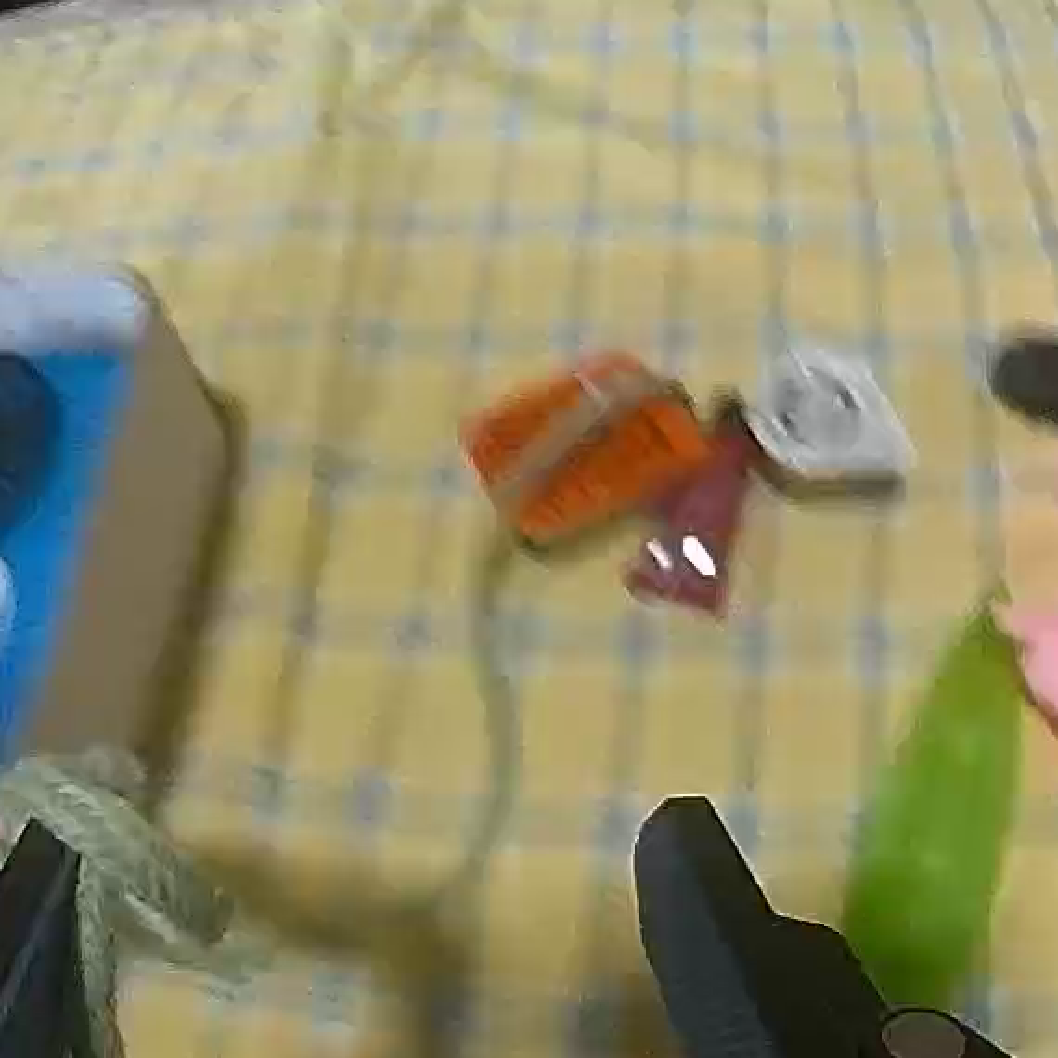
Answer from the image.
Input: Which is farther away in this picture, the orange tag or the yellow checked cloth? Answer in a sentence.
Output: I think the yellow checked cloth.
Input: What's the grasp width for the orange tag? No need to be exact. Tell me briefly.
Output: Maybe 0.06 m.
Input: how far apart the orange tag located at (591, 440) and the yellow checked cloth located at (385, 197)
No need to be exact. Answer in a sentence.
Output: It comes to 0.14 m.
